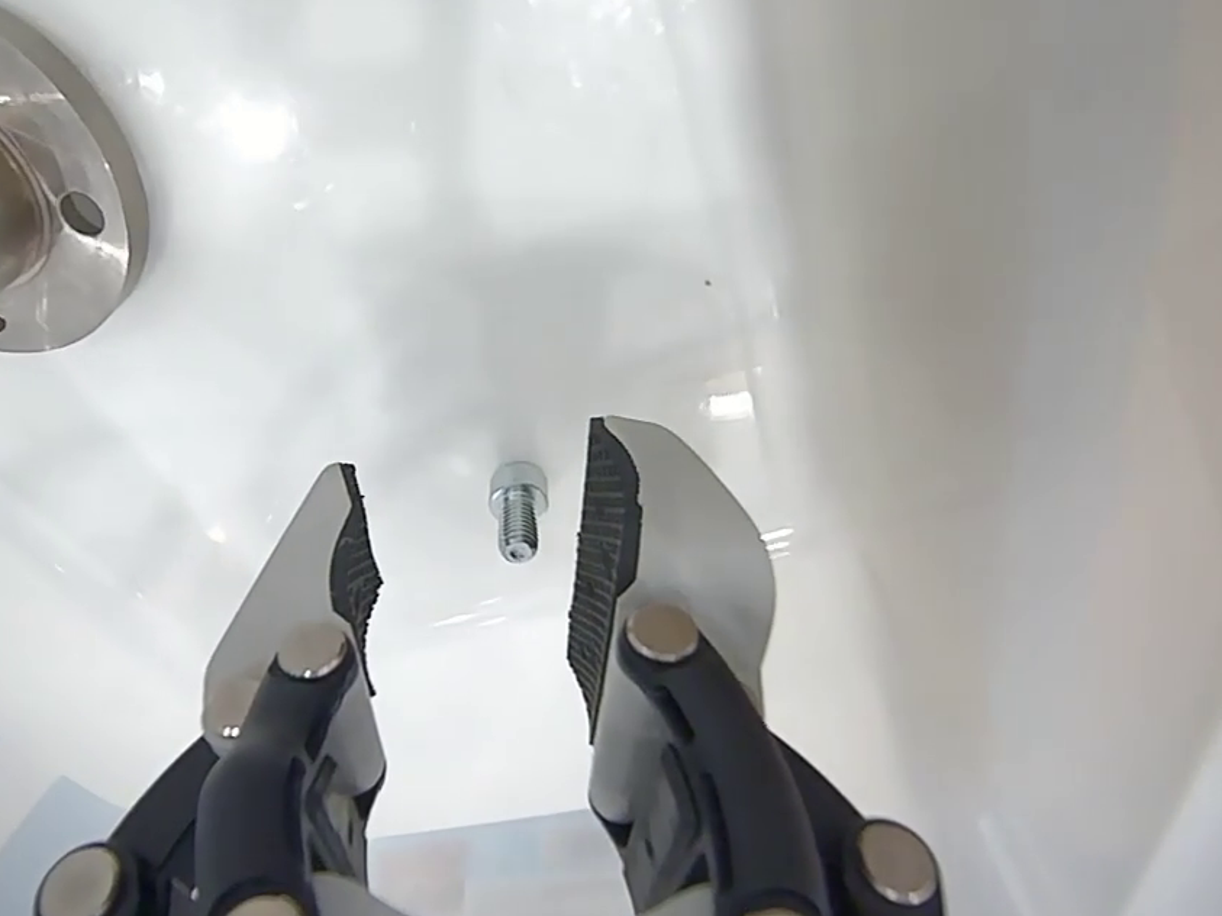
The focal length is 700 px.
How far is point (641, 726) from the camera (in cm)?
8.1
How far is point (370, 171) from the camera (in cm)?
10.9
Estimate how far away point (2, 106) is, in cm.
9.5
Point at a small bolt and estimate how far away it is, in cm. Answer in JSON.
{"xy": [512, 513], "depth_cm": 14.6}
